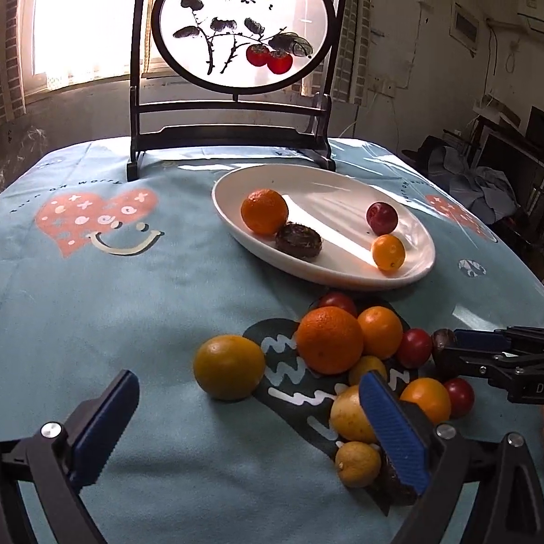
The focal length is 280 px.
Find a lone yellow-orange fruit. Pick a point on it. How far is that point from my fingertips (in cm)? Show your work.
Where the fingertips would meet: at (247, 366), depth ~ 13.1 cm
Lone yellow-orange fruit: at (230, 366), depth ~ 14.7 cm
Forward = object depth - fingertip depth = 14.7 - 13.1 = 1.6 cm
Right of the fingertips ~ -0.9 cm
Down from the fingertips ~ 0.5 cm
Distance = sqrt(forward**2 + right**2 + down**2) = sqrt(1.6**2 + (-0.9)**2 + 0.5**2) = 1.9 cm
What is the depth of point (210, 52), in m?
0.338
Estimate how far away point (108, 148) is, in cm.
48.8
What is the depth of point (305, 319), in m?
0.178
